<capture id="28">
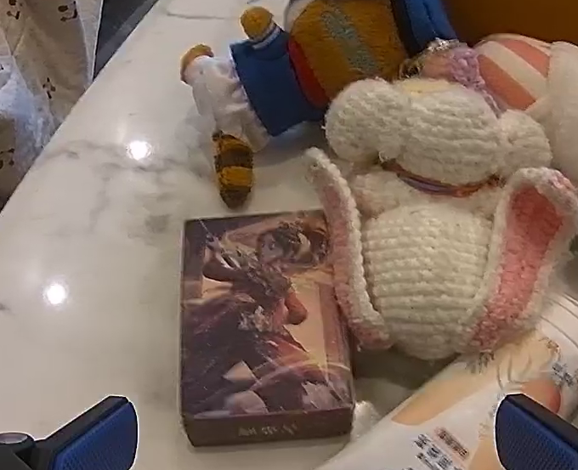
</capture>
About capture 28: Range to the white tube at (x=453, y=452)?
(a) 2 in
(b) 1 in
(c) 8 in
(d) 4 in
c
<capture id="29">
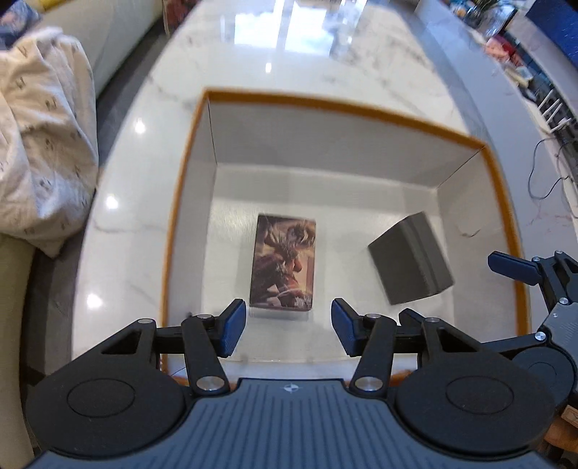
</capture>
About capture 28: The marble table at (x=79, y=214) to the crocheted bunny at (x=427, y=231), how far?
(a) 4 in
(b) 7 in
b
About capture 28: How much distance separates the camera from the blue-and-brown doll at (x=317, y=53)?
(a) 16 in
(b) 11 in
b
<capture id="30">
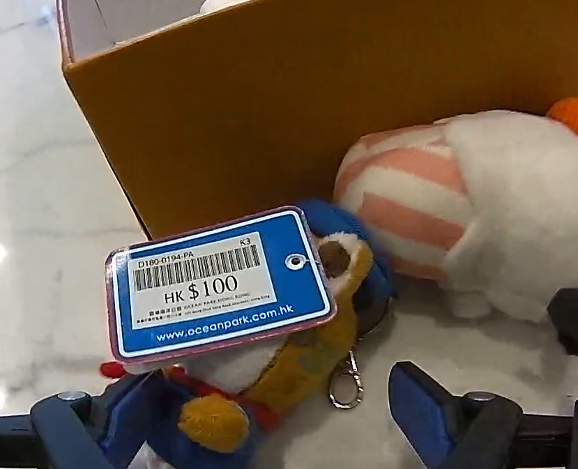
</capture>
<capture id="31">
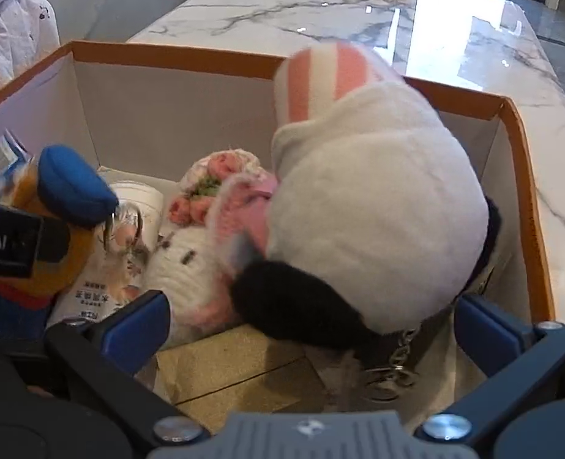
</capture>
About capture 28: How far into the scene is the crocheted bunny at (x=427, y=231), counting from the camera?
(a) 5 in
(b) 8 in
b
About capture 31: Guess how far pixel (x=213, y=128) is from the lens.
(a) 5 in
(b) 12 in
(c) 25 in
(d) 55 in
b
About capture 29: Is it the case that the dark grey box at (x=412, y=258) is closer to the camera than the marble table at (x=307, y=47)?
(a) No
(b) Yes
b
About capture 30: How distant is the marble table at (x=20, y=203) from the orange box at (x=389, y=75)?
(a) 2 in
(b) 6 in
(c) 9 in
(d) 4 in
c
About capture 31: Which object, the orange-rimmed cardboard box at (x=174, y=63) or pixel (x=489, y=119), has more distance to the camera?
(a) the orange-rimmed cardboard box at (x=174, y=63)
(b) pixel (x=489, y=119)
a
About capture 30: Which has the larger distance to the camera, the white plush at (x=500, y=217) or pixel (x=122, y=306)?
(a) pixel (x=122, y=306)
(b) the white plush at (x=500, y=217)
b
